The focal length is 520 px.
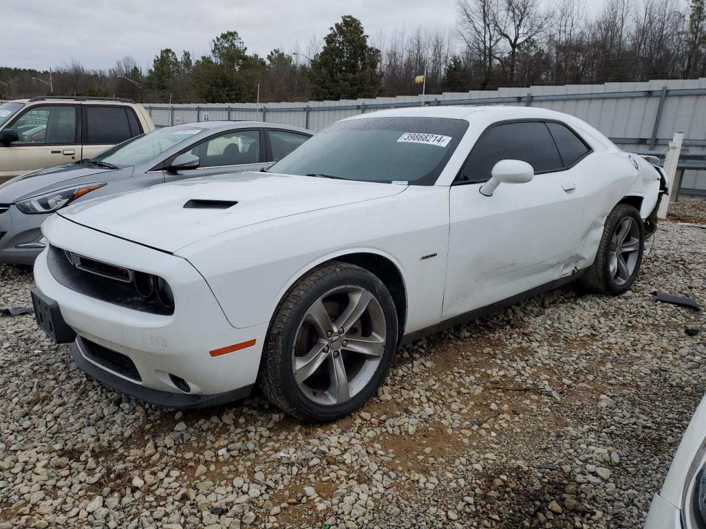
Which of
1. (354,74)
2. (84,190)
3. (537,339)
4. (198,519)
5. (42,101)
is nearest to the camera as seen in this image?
(198,519)

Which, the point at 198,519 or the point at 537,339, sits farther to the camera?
the point at 537,339

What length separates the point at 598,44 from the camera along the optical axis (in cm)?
2686

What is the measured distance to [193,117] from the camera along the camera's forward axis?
90.2 feet

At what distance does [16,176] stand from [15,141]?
44 cm

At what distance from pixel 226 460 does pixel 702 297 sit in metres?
4.33

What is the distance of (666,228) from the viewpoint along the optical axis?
299 inches

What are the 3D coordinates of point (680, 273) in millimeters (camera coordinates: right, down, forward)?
(3308, 86, 5285)

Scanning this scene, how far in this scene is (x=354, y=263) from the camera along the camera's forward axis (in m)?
2.69

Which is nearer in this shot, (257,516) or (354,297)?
(257,516)

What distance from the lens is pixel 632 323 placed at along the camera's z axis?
13.3 feet

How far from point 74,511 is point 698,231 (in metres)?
8.15

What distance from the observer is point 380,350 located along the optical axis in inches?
107

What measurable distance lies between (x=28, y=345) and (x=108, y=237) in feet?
5.58

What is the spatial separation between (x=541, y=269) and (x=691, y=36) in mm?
25116

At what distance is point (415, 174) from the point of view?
3.06m

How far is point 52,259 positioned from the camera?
275 cm

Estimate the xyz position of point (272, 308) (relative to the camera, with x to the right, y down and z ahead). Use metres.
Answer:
(-0.35, 0.19, 2.27)

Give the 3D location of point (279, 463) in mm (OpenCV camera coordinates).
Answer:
(-331, 893, 2354)

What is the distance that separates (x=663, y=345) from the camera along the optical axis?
12.0ft

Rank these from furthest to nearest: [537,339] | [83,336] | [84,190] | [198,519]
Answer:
[84,190] → [537,339] → [83,336] → [198,519]

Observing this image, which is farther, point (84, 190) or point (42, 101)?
point (42, 101)

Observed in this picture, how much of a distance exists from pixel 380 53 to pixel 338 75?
4791 millimetres
